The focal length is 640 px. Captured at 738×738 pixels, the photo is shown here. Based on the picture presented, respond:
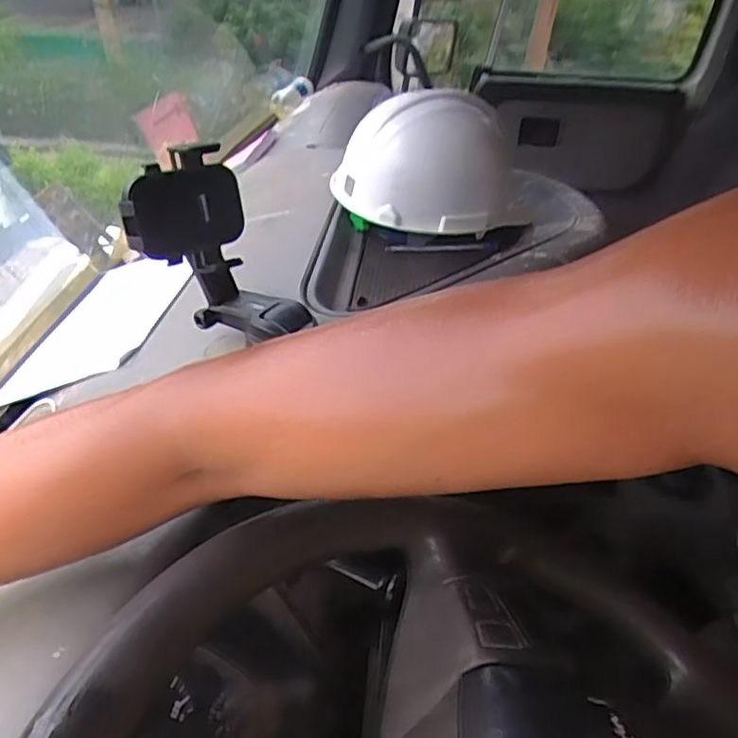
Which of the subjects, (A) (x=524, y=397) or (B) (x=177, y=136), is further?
(B) (x=177, y=136)

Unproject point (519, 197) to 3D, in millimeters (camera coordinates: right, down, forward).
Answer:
(232, -264, 983)

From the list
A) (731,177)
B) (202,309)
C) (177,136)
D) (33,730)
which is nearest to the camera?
(33,730)

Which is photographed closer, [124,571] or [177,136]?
[124,571]

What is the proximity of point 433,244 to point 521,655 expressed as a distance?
55.6 cm

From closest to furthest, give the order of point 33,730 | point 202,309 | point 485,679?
point 33,730 < point 485,679 < point 202,309

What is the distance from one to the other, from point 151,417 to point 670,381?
0.681ft

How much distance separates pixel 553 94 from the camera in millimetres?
2085

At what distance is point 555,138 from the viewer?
2.000 m

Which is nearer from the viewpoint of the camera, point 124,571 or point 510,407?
point 510,407

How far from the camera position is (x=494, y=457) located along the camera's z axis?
22.5cm

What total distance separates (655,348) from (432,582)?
8.08 inches

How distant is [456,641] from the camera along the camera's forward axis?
0.331 meters

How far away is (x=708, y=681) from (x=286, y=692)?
0.918 feet

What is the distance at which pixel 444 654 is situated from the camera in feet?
1.085

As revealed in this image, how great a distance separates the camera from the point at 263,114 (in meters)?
1.907

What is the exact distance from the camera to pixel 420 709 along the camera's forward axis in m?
0.322

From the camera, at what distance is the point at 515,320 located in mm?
238

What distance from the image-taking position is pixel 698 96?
1881 millimetres

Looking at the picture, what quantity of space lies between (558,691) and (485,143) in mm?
727

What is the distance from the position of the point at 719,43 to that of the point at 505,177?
3.952 ft

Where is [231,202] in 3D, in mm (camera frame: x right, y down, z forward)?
(-117, -142, 542)

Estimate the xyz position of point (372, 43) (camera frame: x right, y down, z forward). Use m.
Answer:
(0.011, -1.079, 2.115)
